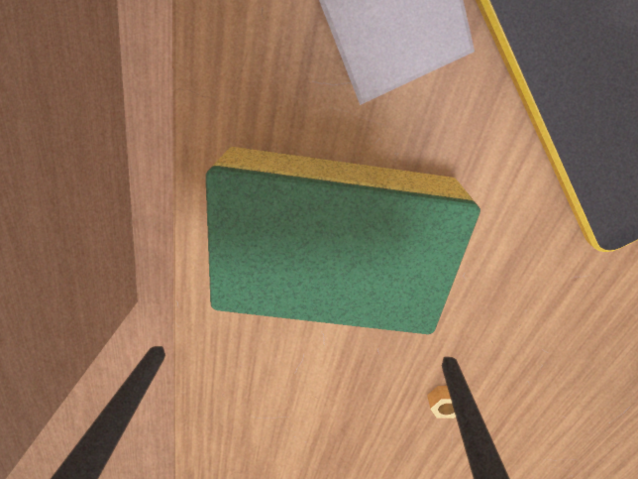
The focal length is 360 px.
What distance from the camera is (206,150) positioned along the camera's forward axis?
6.32 inches

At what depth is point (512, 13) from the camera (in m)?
0.122

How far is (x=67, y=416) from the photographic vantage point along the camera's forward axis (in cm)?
127.8

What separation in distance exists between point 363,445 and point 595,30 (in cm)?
28.0

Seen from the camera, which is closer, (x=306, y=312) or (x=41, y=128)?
(x=306, y=312)

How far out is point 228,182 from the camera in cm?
13.3

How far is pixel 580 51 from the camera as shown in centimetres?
12.7

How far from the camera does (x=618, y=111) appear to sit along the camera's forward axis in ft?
0.448

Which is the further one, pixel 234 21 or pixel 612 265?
pixel 612 265

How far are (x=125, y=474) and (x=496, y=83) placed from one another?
73.35 inches

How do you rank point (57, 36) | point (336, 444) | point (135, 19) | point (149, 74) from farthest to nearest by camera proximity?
1. point (149, 74)
2. point (135, 19)
3. point (57, 36)
4. point (336, 444)

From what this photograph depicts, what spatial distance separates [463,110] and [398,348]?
140 millimetres

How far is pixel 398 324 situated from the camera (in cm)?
16.4

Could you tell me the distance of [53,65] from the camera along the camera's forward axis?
534 millimetres

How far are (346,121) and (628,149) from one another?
118mm

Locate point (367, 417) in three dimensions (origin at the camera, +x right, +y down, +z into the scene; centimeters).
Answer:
(3.4, 12.5, 25.1)

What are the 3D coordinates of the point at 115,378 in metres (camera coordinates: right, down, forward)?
(-0.651, 0.446, 1.168)
